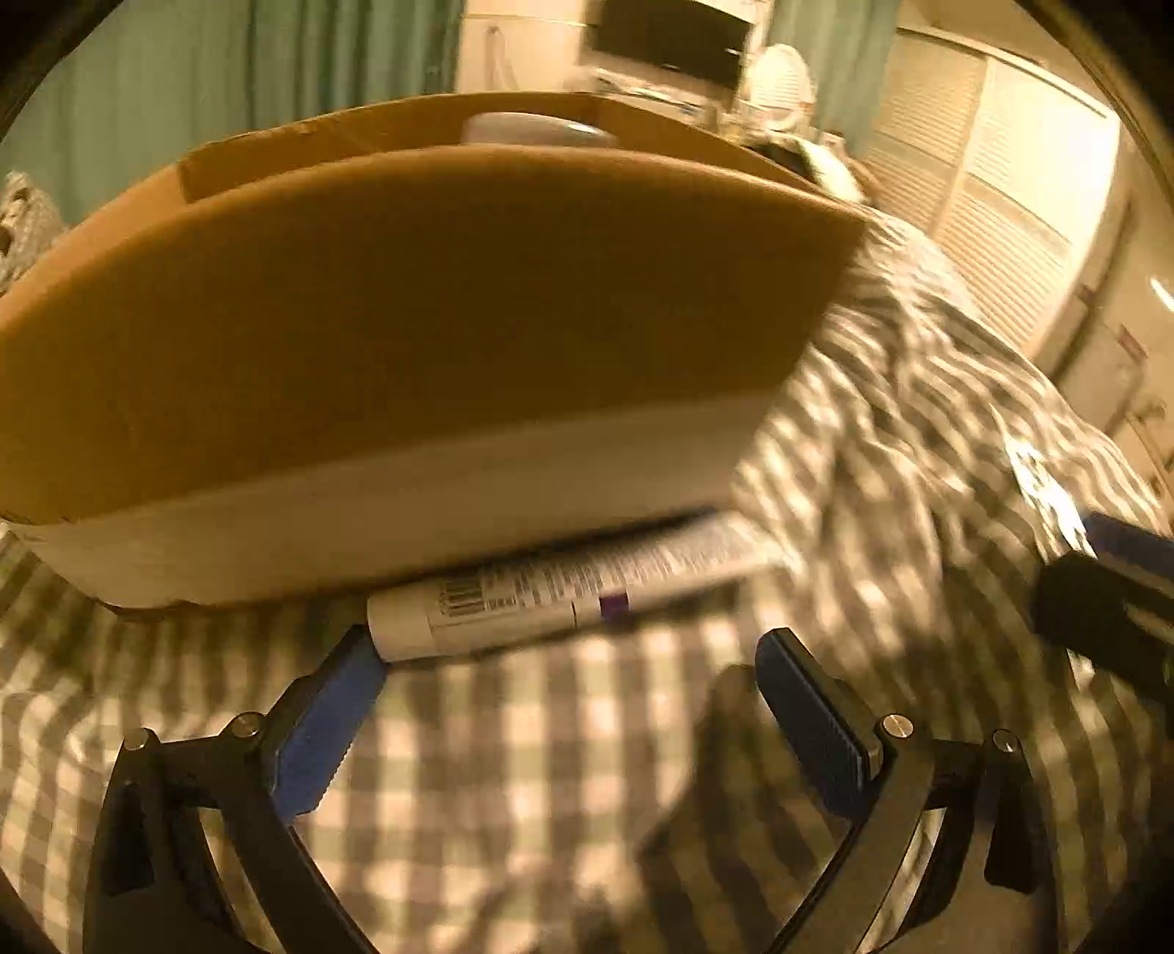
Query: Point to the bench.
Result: No bench in view
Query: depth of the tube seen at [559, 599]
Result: About 10.7 centimeters
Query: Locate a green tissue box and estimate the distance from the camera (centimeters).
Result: No green tissue box in view
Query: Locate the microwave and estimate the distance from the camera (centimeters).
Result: Can't see any microwave
